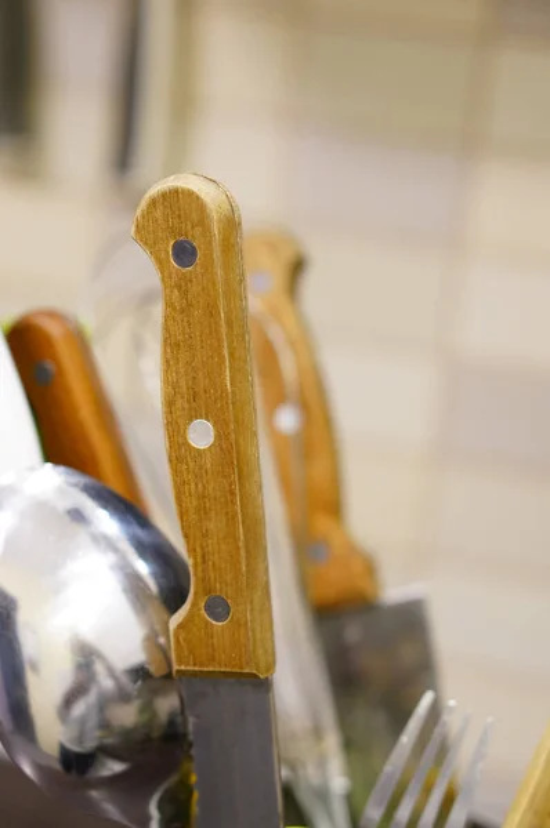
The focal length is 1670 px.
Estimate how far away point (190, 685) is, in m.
0.370
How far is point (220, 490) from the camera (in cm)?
36.3
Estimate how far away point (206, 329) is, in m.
0.357
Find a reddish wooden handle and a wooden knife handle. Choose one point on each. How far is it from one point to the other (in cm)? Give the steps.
Reddish wooden handle: at (317, 431), depth ≈ 51.9 cm
Wooden knife handle: at (212, 428), depth ≈ 36.1 cm
Offset in the image plane ≈ 2.7 cm
Depth offset = 51.9 - 36.1 = 15.8 cm
Straight-line distance = √(offset in the image plane² + depth offset²) = √(2.7² + 15.8²) = 16.0 cm
